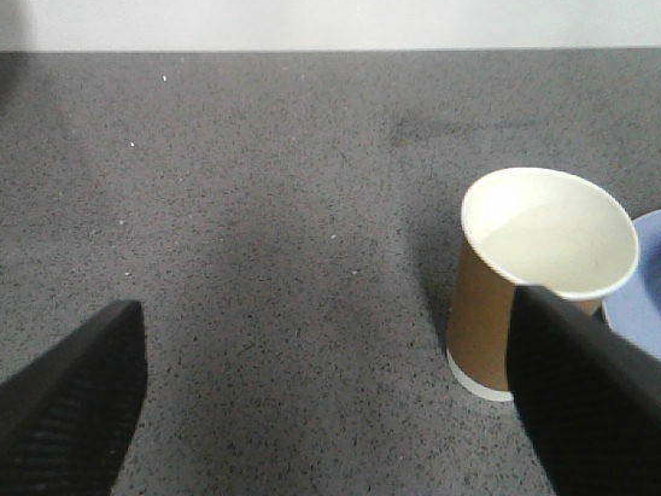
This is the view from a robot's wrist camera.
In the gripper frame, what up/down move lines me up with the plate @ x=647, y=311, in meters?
Move 0.161 meters down.
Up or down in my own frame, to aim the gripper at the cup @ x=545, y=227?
It's down.
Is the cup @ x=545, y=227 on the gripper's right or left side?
The answer is right.
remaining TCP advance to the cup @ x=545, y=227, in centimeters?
About 20.9 centimeters along the axis.
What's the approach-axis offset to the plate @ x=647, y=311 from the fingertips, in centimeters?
24.1 centimeters or so.
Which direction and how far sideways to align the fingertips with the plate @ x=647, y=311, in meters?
For the plate @ x=647, y=311: 0.224 meters right.
